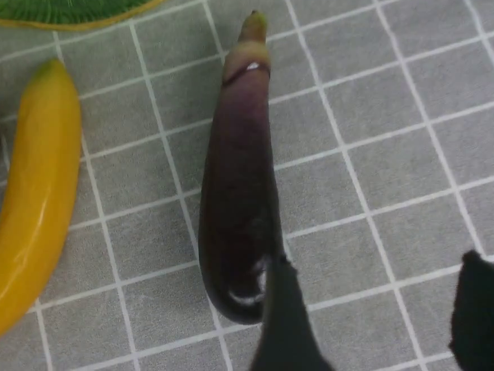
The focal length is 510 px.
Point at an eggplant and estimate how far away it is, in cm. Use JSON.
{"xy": [240, 223], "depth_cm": 24.9}
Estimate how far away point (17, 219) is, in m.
0.269
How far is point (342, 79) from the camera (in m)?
0.299
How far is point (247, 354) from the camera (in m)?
0.274
